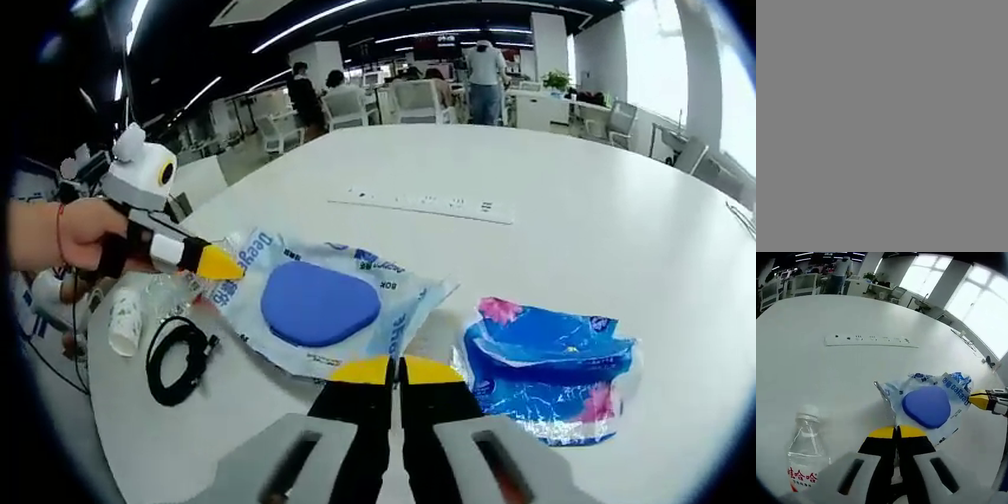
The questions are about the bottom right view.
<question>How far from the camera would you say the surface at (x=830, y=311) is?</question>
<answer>13.7 inches</answer>
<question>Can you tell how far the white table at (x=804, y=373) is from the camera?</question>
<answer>6.6 inches</answer>
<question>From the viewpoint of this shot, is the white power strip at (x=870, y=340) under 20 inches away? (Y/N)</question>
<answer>Y</answer>
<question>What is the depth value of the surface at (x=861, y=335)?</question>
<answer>11.6 inches</answer>
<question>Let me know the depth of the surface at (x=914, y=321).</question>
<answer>23.1 inches</answer>
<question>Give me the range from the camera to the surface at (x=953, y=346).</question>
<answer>22.6 inches</answer>
